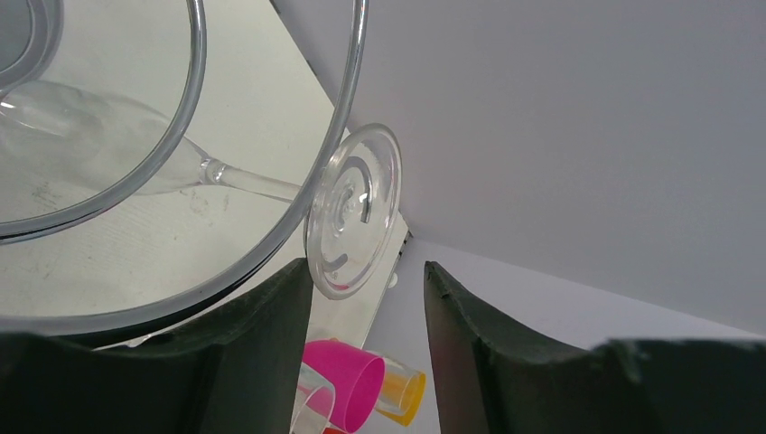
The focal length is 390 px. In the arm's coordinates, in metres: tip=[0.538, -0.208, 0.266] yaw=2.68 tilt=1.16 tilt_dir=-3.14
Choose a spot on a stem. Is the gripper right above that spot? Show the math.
Stem: pixel (219, 174)
Spot straight below the gripper: (29, 169)
Error right in the picture ≈ 0.143 m
Error up in the picture ≈ -0.049 m
Picture right, in the arm's axes = (cos(yaw), sin(yaw)) = (cos(2.68), sin(2.68)) = (-0.895, 0.445)
Picture up, in the arm's axes = (-sin(yaw), cos(yaw)) = (-0.445, -0.895)
Move = error right × picture right + error up × picture up = 0.143 × (-0.895, 0.445) + (-0.049) × (-0.445, -0.895) = (-0.106, 0.107) m
Goal = tip + move = (0.538, -0.208) + (-0.106, 0.107) = (0.432, -0.101) m
Distance to move = √((-0.106)² + 0.107²) = 0.151 m
Lined up (within 0.02 m)? 0.151 ≥ 0.02, so no
